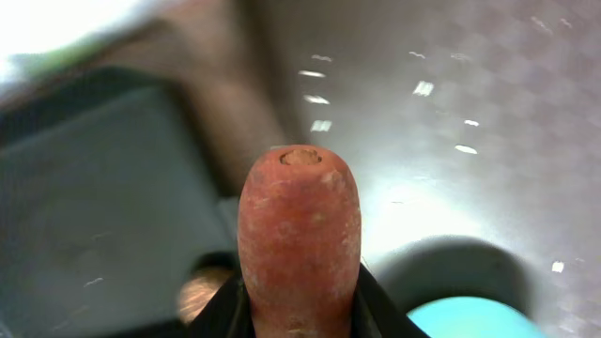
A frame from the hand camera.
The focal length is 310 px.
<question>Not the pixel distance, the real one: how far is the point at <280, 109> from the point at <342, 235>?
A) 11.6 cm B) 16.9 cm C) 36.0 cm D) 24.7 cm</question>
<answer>A</answer>
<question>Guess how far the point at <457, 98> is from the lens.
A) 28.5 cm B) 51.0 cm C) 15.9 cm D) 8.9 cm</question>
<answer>C</answer>
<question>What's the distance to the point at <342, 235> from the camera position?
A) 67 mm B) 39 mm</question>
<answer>A</answer>
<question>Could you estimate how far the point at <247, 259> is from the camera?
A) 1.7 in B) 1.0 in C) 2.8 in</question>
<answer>C</answer>
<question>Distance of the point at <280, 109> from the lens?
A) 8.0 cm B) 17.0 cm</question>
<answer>B</answer>
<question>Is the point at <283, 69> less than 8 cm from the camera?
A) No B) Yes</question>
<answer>A</answer>
